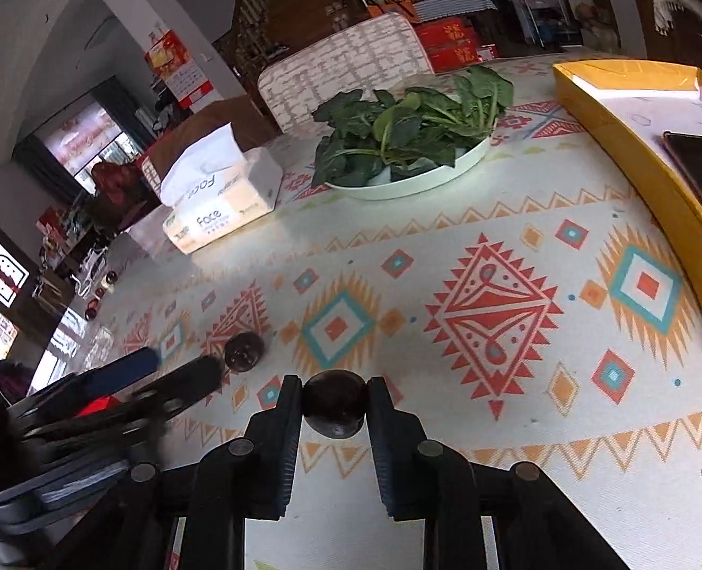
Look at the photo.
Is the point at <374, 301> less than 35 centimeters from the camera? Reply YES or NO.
YES.

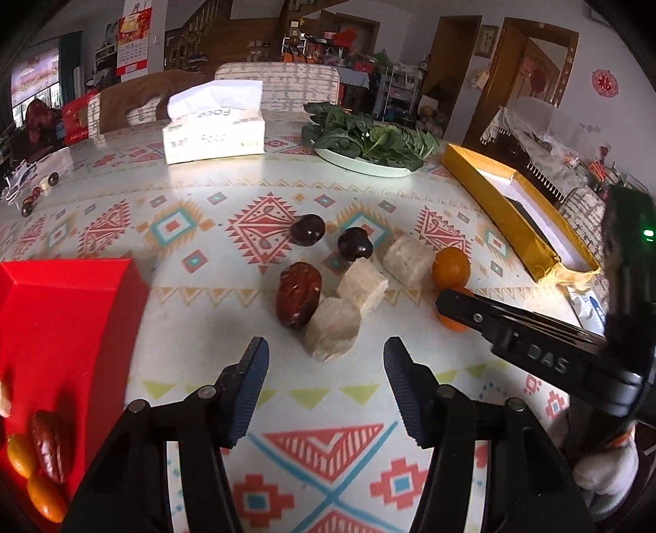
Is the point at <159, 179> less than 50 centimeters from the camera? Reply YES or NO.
YES.

